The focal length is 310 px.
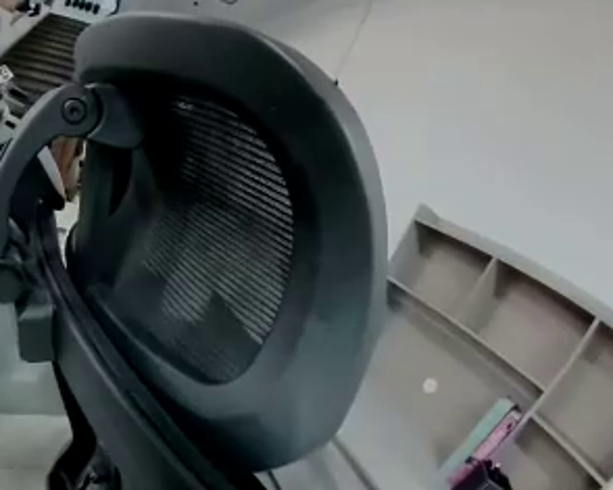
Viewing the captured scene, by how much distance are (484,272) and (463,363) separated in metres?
0.279

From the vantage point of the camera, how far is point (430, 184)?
1235 mm

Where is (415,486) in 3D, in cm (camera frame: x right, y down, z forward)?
(28.7, 52.8, 58.7)

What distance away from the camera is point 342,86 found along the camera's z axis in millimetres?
1810

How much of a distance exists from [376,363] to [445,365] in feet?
0.864

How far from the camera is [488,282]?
0.876 m

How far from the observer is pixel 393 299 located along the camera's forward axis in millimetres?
1162

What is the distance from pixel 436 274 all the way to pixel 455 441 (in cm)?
52.9

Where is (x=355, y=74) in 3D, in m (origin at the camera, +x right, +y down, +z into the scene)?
(0.280, -0.924, 1.758)

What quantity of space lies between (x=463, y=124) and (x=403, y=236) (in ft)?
1.689

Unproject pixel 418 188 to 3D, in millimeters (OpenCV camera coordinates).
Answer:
(424, -224, 1269)

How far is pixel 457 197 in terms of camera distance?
1136 millimetres

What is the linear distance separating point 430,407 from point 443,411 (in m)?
0.045

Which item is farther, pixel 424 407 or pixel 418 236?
pixel 418 236

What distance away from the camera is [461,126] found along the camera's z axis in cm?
120.5

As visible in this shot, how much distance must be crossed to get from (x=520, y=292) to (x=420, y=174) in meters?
0.594

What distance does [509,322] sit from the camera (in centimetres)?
85.4

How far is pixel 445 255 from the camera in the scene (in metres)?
1.065

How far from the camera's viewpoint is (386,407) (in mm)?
905
